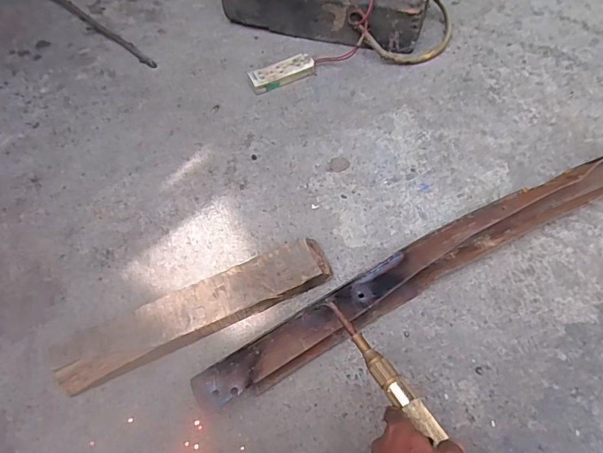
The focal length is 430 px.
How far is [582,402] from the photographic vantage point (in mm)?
553

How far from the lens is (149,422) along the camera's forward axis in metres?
0.574

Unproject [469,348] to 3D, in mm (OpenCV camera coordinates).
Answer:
(232, 168, 597)

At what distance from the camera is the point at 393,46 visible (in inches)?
35.25

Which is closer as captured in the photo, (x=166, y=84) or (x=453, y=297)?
(x=453, y=297)

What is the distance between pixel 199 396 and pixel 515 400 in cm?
40.6

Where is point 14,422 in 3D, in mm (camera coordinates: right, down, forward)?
(-385, 263, 580)

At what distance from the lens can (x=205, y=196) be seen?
759 millimetres

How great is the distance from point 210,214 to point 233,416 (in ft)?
1.074

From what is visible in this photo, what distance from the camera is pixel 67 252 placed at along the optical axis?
0.718 metres

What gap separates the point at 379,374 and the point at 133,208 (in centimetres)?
50.9

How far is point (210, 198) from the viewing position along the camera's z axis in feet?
2.479

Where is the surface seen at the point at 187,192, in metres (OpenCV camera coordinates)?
(-0.202, -0.059, 0.765)

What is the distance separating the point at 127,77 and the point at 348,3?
0.489 meters

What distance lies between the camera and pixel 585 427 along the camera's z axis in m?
0.539

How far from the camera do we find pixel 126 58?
38.01 inches

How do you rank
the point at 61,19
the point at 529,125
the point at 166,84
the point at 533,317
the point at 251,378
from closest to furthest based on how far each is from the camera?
the point at 251,378 → the point at 533,317 → the point at 529,125 → the point at 166,84 → the point at 61,19

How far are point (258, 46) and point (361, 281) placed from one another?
61.7 cm

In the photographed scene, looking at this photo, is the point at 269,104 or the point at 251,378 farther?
the point at 269,104

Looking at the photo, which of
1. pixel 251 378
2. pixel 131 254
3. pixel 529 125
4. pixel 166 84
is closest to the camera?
pixel 251 378

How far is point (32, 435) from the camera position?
571mm

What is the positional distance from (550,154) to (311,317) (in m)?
0.521
